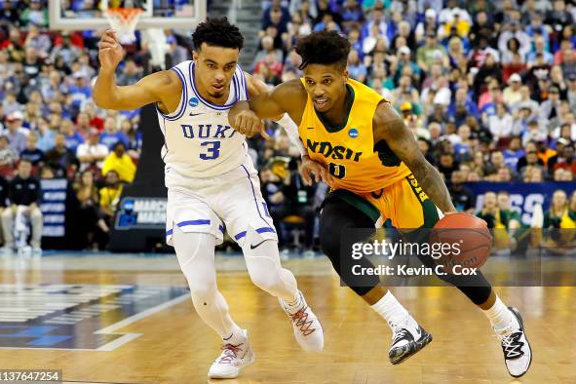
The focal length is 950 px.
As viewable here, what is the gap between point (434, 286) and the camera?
1082 cm

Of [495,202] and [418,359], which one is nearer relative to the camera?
[418,359]

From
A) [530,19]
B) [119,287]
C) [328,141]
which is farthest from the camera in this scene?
[530,19]

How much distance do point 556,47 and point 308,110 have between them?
1280cm

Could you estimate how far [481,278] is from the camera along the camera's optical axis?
5.51 metres

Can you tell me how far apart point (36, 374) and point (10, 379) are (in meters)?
0.20

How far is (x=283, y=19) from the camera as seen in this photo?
1886cm

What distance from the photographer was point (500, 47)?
56.3 ft

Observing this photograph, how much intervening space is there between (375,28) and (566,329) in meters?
11.1

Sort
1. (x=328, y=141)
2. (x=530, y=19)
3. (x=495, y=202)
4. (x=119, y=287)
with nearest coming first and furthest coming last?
(x=328, y=141), (x=119, y=287), (x=495, y=202), (x=530, y=19)

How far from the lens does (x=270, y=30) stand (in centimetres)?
1837

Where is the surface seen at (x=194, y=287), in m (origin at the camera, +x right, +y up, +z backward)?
(-0.54, -0.55, -5.48)

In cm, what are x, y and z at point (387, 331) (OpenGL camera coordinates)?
(77, -108, -729)

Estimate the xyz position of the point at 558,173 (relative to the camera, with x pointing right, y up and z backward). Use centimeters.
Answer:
(375, 25, -1311)

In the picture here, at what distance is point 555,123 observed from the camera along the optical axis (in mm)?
15162

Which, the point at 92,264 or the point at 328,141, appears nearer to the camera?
the point at 328,141

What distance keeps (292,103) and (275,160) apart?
872 centimetres

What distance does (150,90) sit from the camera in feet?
18.0

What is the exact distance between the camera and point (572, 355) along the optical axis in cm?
625

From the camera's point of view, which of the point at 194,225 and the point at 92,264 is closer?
the point at 194,225

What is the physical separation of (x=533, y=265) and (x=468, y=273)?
275 inches

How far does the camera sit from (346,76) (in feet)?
17.7

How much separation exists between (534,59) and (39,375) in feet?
42.8
